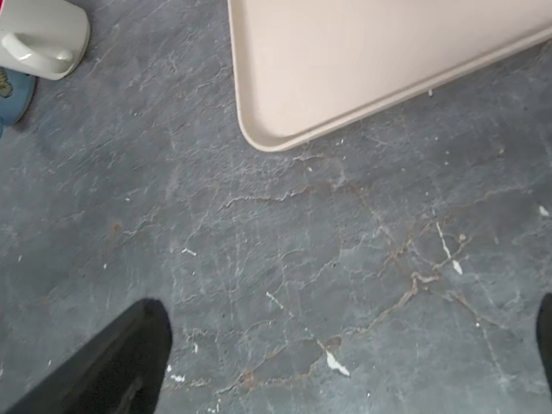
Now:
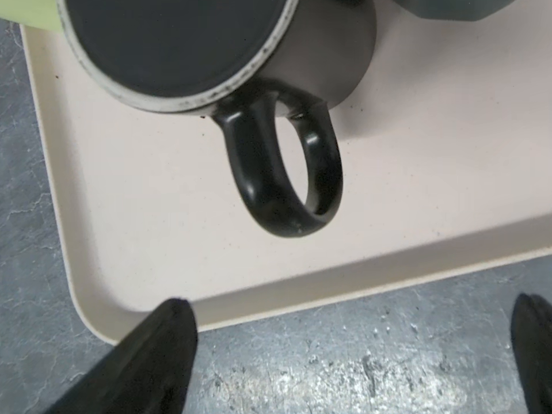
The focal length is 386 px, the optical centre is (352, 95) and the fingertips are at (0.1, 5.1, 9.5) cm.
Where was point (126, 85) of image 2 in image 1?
out of view
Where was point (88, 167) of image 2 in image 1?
[256, 39]
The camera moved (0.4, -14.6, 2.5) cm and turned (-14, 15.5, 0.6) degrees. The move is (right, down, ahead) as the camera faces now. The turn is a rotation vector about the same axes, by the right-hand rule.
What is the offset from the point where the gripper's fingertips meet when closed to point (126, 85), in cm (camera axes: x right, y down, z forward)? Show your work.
Same point in image 1: out of view, so can't triangulate
Depth by eye: about 10.7 cm
Right of the camera = (x - centre x) * depth / focal length = (126 - 352) * 10.7 / 386 = -6.3 cm
Down from the camera = (y - centre y) * depth / focal length = (85 - 95) * 10.7 / 386 = -0.3 cm
Offset = (right, down, depth) - fingertips = (-6.3, -0.3, 10.7) - (0.1, 5.1, 9.5) = (-6.4, -5.4, 1.2) cm
Between the fingers? no
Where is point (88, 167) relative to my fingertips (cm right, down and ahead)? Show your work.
Same point in image 1: (256, 39)
Lens distortion: small
Without the rotation = (256, 39) rotated by (14, -15.5, -0.6) degrees = (120, -75)
Disparity in y = -75 - 167 = -242 px
Pixels from centre = -75 - 95 = -170 px
Depth = (focal length * move down - pixels from centre * move ahead) / disparity = (386 * (-14.6) - (-170) * 2.5) / (-242) = (-5635.6 - (-425)) / (-242) = -5210.6 / (-242) = 21.5 cm
Right of the camera: about -14.7 cm
Down from the camera: about 3.7 cm
Offset = (right, down, depth) - fingertips = (-14.7, 3.7, 21.5) - (0.1, 5.1, 9.5) = (-14.8, -1.4, 12.0) cm
Between the fingers? no
